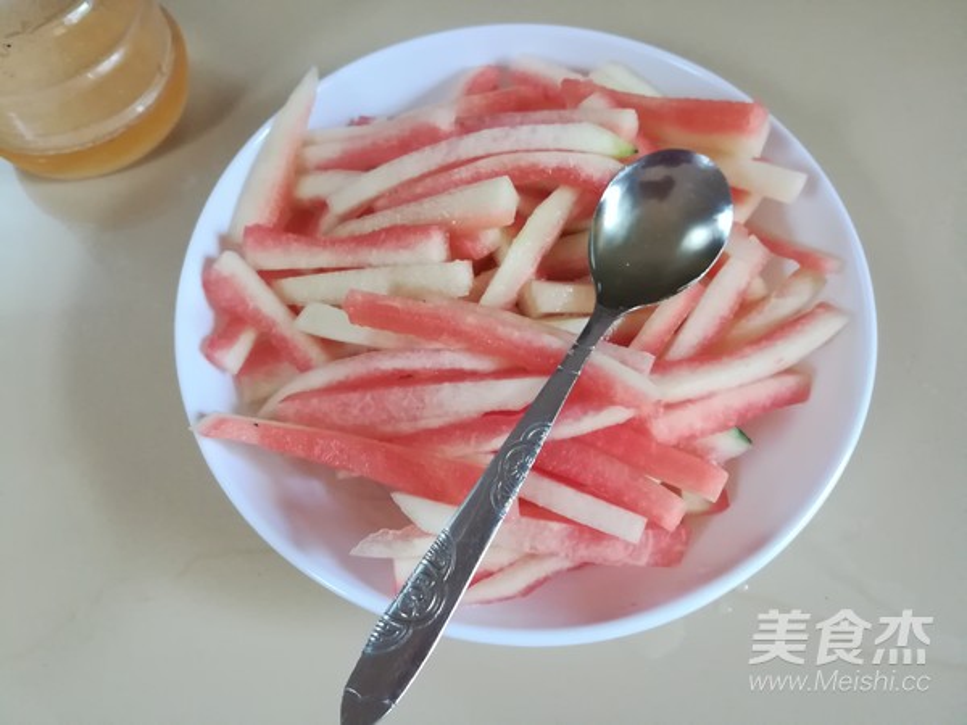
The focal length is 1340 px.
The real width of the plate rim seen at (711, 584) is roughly 0.195 m.
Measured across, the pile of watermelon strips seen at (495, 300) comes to 0.193 m.
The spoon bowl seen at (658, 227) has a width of 0.041 m.
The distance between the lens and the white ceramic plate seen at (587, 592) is 0.407 m.
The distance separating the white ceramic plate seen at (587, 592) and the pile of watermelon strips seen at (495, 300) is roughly 0.095 m.
